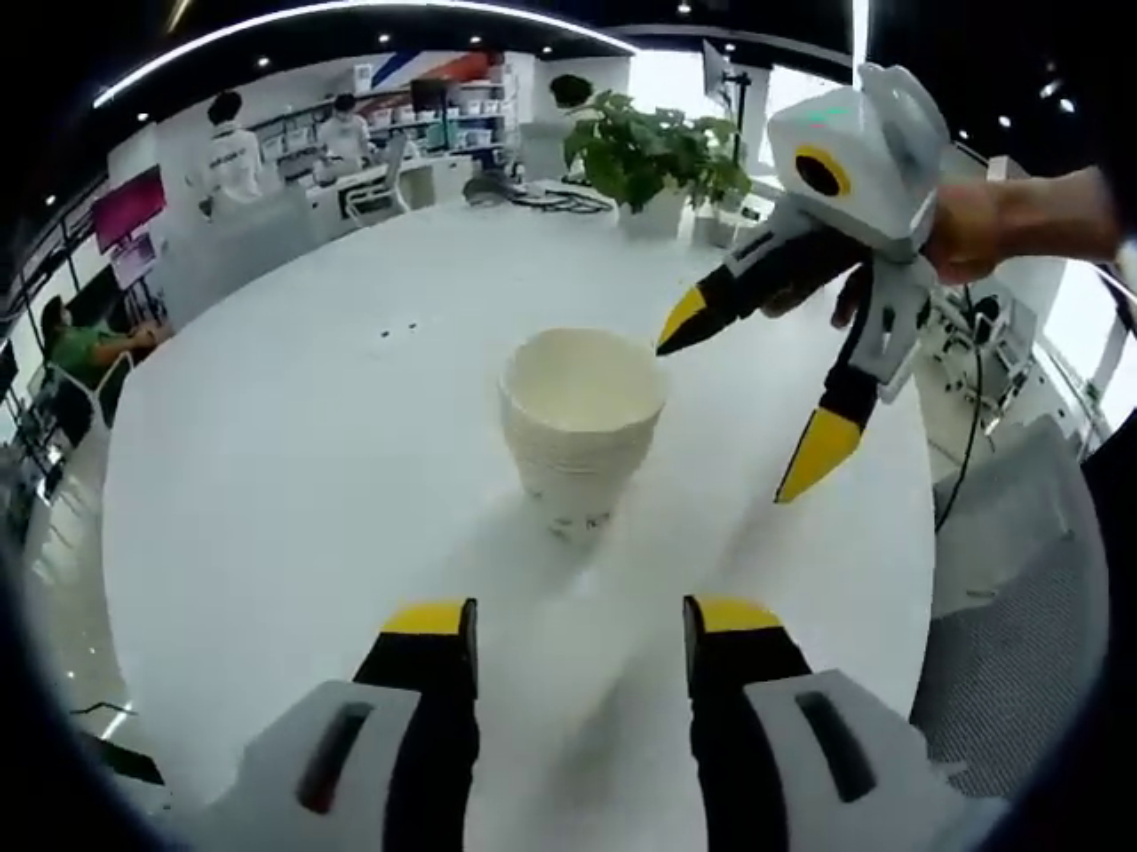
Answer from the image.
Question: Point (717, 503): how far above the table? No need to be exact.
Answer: Approx. 0 centimetres

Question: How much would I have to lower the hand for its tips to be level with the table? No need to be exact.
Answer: Approx. 9 centimetres

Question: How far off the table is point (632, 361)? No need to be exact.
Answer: Approx. 12 centimetres

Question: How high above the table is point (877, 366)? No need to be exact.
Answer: Approx. 15 centimetres

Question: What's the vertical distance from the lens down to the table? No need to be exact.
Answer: Approx. 22 centimetres

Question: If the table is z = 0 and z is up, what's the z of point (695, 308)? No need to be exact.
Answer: Approx. 12 centimetres

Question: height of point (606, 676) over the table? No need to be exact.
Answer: Approx. 0 centimetres

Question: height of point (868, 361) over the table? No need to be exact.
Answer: Approx. 15 centimetres

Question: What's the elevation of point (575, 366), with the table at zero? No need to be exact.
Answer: Approx. 11 centimetres

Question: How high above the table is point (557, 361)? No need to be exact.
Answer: Approx. 11 centimetres

